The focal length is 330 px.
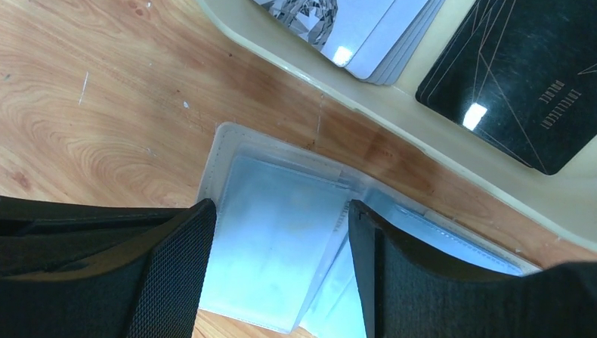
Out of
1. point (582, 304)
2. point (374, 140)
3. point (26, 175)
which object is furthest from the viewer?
point (26, 175)

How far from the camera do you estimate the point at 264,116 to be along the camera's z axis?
15.9 cm

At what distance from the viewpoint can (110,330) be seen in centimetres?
6.5

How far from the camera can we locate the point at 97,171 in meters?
0.208

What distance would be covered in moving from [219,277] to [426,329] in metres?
0.124

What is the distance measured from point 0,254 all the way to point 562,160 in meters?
0.180

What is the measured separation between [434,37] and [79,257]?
0.143 metres

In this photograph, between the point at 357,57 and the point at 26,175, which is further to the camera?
the point at 26,175

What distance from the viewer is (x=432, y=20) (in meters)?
0.120

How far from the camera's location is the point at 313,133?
15.5 centimetres

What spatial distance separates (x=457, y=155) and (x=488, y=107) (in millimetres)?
30

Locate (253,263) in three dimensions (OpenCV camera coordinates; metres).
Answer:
(-0.023, 0.047, 0.164)

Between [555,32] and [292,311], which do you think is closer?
[555,32]

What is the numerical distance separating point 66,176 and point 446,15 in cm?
24.3

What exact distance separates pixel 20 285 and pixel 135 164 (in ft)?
0.542

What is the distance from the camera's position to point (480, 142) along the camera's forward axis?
123 millimetres

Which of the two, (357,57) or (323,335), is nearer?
(357,57)

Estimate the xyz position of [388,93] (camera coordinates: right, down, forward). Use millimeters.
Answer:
(36, -30, 130)

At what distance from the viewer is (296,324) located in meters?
0.186

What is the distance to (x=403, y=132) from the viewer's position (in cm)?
9.9

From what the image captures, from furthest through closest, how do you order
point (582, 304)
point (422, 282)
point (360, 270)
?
1. point (360, 270)
2. point (422, 282)
3. point (582, 304)

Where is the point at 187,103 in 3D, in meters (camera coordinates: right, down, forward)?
(-0.059, -0.035, 0.171)

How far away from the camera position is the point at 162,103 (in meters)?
0.175
